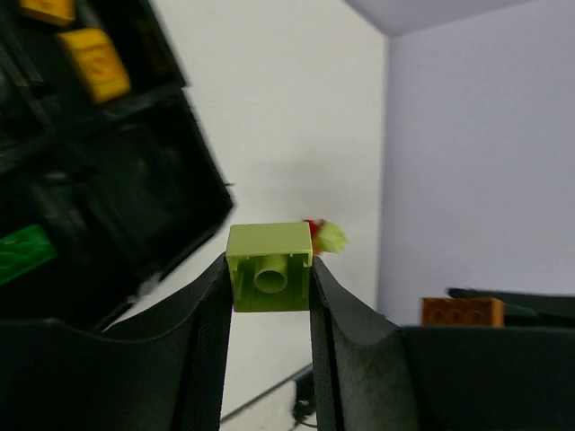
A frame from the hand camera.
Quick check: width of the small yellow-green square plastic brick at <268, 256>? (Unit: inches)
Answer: Approximately 1.2 in
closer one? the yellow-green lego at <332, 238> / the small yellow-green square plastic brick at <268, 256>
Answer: The small yellow-green square plastic brick
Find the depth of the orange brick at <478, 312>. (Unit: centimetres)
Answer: Approximately 25.9 cm
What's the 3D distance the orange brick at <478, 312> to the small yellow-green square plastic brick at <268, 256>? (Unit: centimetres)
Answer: Approximately 20.4 cm
